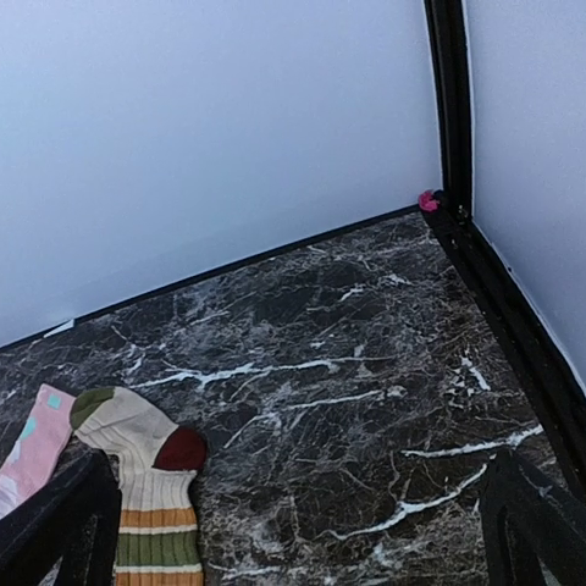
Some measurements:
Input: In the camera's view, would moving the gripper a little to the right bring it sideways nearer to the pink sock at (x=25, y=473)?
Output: No.
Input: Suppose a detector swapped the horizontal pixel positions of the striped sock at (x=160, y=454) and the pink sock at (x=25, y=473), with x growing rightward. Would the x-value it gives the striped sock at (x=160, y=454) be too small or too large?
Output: Too small.
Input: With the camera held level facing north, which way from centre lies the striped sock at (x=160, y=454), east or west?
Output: West.
